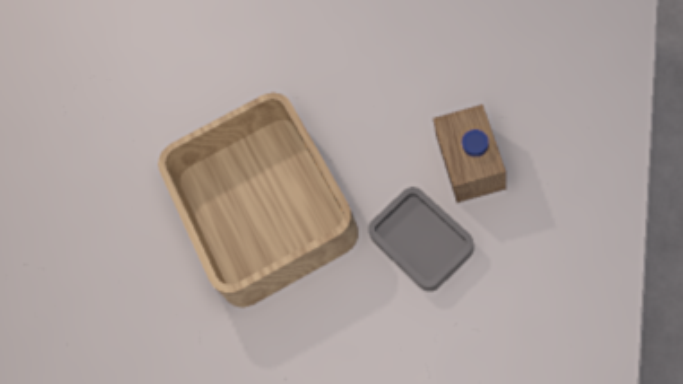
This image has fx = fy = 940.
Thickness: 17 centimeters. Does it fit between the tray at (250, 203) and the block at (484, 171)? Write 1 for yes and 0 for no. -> 0
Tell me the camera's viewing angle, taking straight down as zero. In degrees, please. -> 25
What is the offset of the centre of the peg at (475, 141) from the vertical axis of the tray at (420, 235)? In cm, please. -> 10
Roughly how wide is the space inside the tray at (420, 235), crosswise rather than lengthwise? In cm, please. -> 5
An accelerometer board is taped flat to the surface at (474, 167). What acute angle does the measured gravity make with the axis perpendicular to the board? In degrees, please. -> 1
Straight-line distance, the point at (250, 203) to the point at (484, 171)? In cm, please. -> 24
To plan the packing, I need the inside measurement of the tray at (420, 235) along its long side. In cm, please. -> 8
